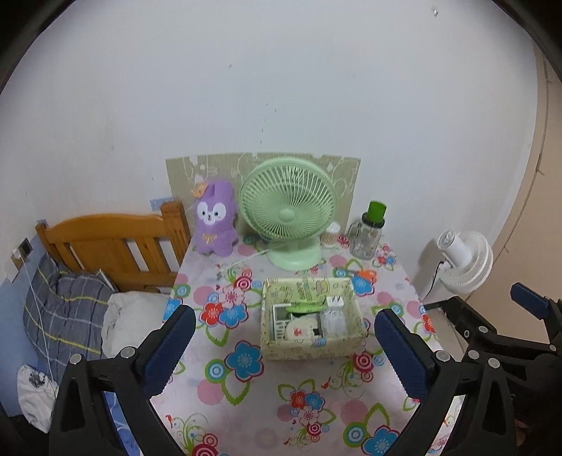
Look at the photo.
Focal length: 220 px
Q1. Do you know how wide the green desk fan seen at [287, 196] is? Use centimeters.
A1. 21 cm.

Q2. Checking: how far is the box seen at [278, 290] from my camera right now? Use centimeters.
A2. 48 cm.

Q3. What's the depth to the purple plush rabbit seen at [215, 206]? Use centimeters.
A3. 59 cm.

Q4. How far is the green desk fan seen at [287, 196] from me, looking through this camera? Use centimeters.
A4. 43 cm.

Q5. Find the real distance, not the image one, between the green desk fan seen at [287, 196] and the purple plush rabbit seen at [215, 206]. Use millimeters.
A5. 265 mm.

